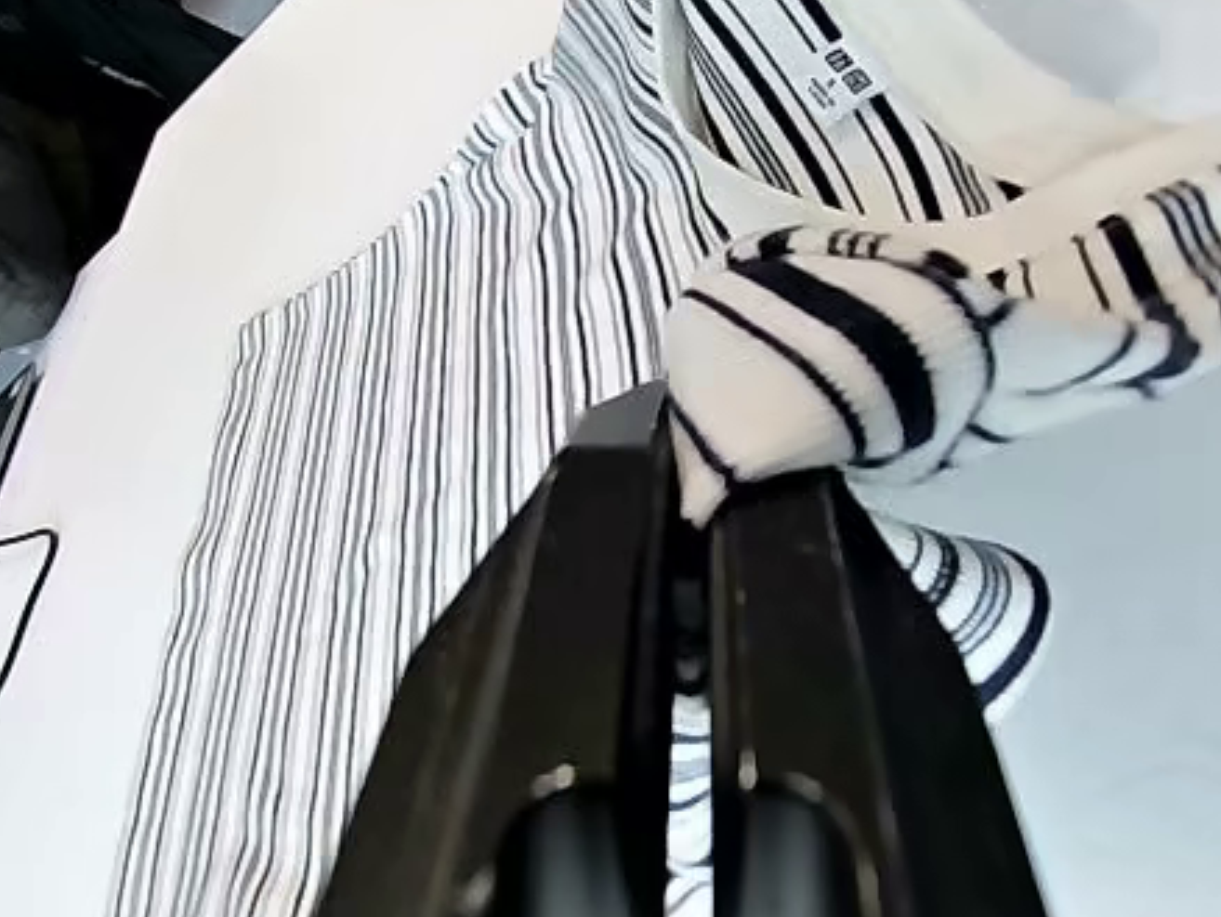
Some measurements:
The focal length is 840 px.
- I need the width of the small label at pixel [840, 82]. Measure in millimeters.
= 15
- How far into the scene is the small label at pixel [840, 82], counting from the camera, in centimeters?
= 17.4
